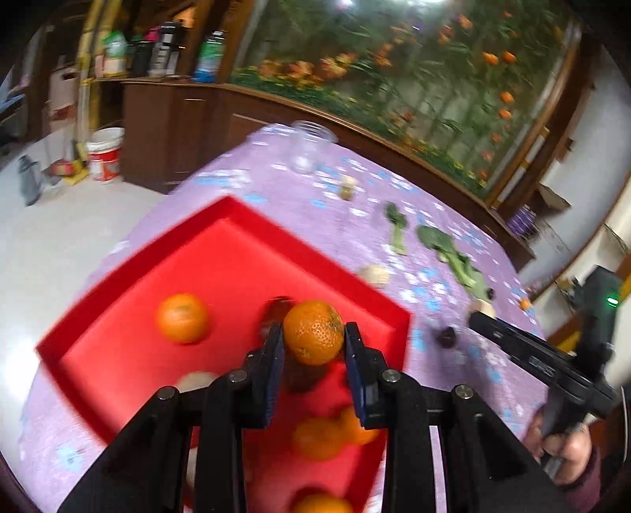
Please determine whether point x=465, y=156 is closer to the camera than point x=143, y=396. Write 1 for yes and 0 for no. 0
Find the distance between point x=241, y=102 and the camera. I'd estimate 104 cm.
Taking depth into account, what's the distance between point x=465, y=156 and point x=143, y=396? I'd say 168 cm.
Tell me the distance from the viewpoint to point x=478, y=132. That's 106 cm.
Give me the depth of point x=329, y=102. It's roughly 108 cm from the lens.
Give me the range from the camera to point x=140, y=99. It's roughly 84 cm from the lens.
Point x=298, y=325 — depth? Estimated at 12 cm.
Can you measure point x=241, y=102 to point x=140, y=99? I'd say 61 cm.
